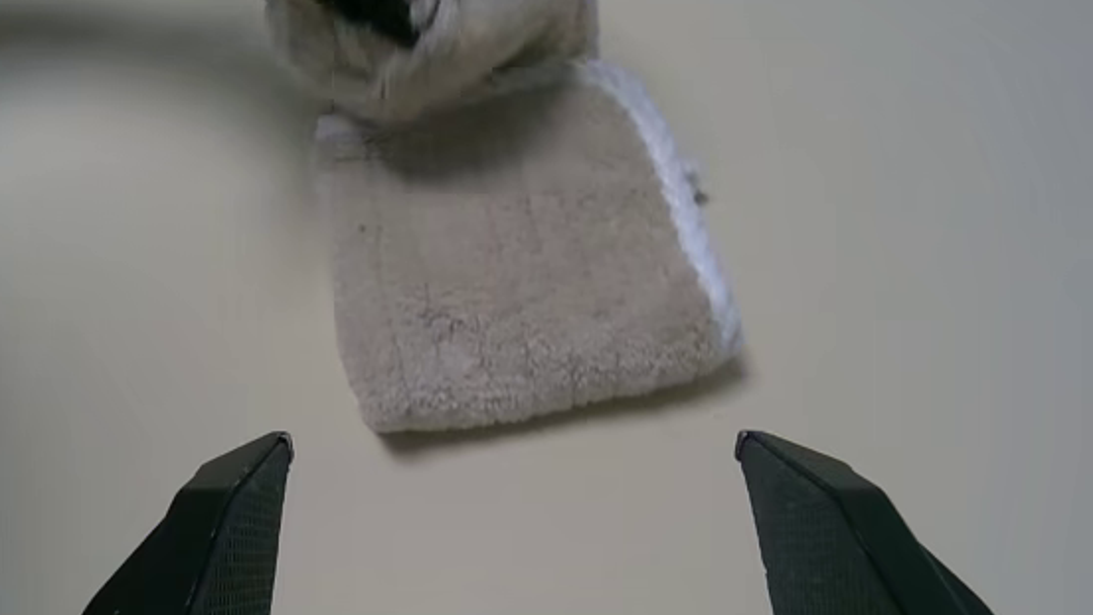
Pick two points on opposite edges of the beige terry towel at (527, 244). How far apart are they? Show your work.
Real size ≈ 11.8 cm
Opposite edges: (335, 288), (695, 207)
Size in pixels = √((695 - 335)² + (288 - 207)²) = 369 px
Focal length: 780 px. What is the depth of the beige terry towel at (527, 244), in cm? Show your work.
Distance = focal length × real size / size in pixels = 780 × 11.8 / 369 = 24.9 cm
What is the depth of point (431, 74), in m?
0.256
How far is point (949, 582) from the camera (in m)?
0.083
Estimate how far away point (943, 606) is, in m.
0.080
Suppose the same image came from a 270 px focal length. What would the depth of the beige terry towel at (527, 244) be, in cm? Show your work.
Distance = focal length × real size / size in pixels = 270 × 11.8 / 369 = 8.6 cm
